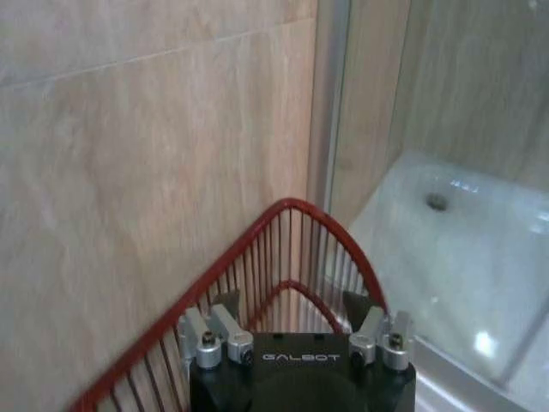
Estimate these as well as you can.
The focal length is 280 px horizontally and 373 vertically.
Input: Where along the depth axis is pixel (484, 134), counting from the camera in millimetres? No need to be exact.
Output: 379
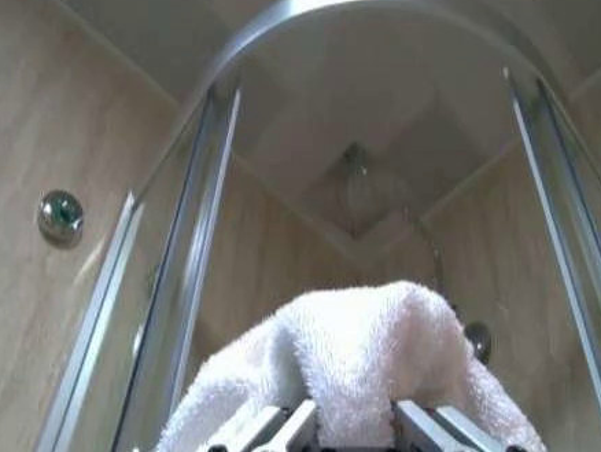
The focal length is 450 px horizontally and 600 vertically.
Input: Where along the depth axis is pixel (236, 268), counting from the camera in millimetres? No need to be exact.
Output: 1329
